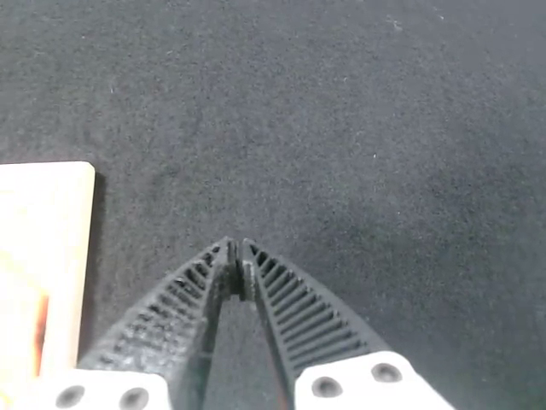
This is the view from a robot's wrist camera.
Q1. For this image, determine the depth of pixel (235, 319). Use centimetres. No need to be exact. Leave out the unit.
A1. 17

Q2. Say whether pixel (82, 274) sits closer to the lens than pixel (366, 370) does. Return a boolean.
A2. False

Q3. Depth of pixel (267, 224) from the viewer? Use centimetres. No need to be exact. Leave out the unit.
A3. 18

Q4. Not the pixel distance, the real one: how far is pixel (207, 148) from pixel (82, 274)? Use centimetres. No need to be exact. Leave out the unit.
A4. 8

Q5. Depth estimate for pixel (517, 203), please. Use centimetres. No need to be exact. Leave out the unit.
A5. 19

